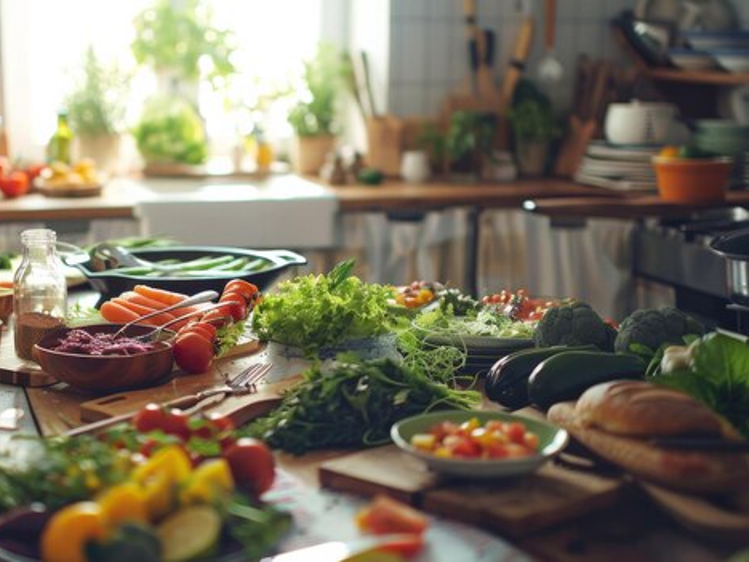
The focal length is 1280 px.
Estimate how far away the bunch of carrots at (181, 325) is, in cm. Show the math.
Endpoints: (100, 310), (259, 300)
True size ≈ 30.2 cm
Apparent size = sqrt((259 - 100)^2 + (310 - 300)^2) = 159 px
Depth = focal length * true size / apparent size = 1280 * 30.2 / 159 = 243.1 cm
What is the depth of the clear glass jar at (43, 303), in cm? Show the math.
Endpoints: (33, 228), (33, 360)
True size ≈ 24.9 cm
Apparent size = 360 - 228 = 132 px
Depth = focal length * true size / apparent size = 1280 * 24.9 / 132 = 241.5 cm
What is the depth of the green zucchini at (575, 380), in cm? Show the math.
Endpoints: (528, 399), (647, 362)
True size ≈ 18.9 cm
Apparent size = sqrt((647 - 528)^2 + (399 - 362)^2) = 125 px
Depth = focal length * true size / apparent size = 1280 * 18.9 / 125 = 193.5 cm
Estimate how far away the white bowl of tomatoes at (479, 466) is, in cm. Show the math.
Endpoints: (391, 439), (569, 439)
True size ≈ 23.2 cm
Apparent size = 569 - 391 = 178 px
Depth = focal length * true size / apparent size = 1280 * 23.2 / 178 = 166.8 cm
